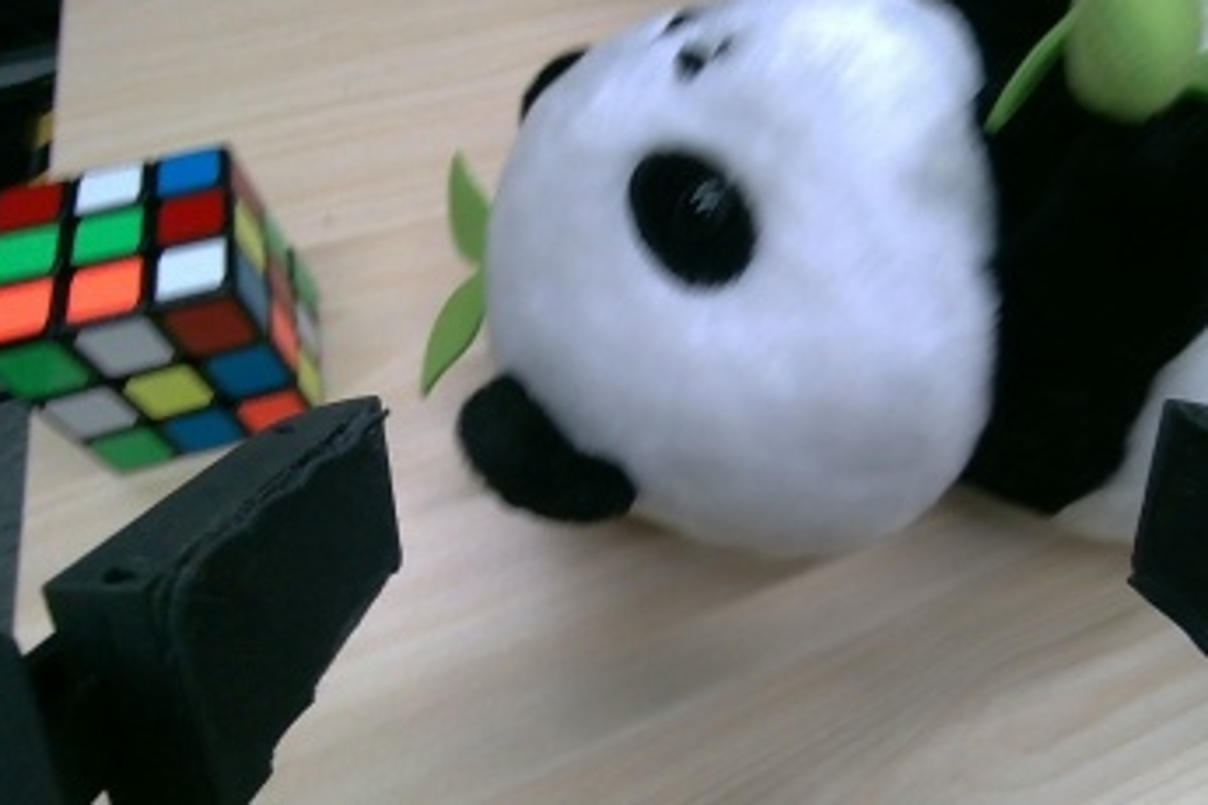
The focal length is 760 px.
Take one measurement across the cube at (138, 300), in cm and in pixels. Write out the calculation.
Actual size: about 7.6 cm
Edge pixels: (110, 170), (172, 457)
Size in the image = sqrt((172 - 110)^2 + (457 - 170)^2) = 294 px
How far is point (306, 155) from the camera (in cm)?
28.5
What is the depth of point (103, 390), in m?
0.18
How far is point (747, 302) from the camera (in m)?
0.13
